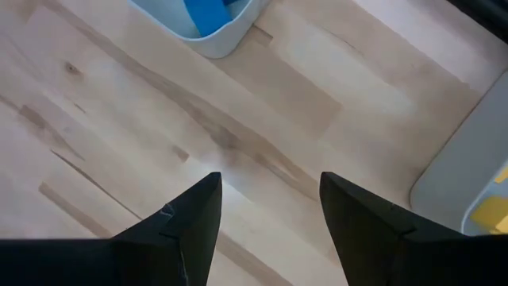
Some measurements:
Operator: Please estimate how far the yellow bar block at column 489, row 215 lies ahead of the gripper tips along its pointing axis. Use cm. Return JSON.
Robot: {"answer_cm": 10.3}
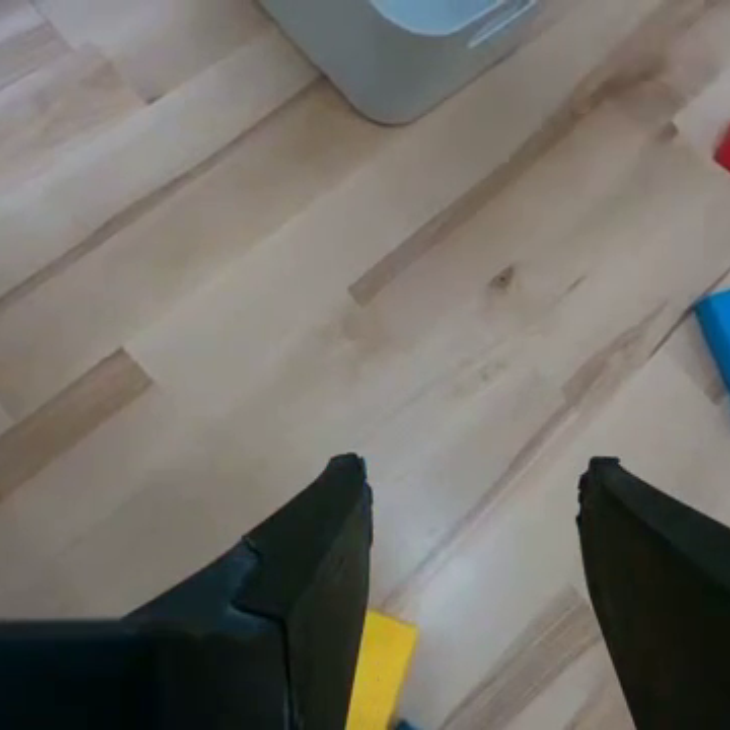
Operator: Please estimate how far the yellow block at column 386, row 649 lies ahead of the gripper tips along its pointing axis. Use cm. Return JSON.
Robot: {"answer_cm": 12.1}
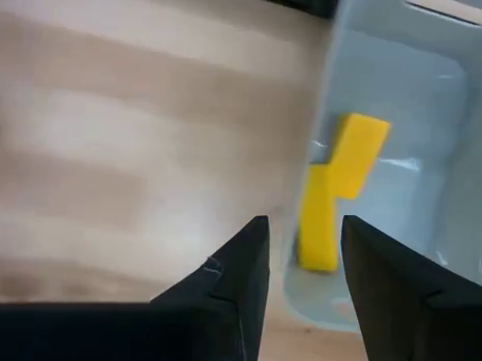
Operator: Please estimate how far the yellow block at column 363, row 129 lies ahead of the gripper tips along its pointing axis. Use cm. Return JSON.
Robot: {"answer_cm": 13.5}
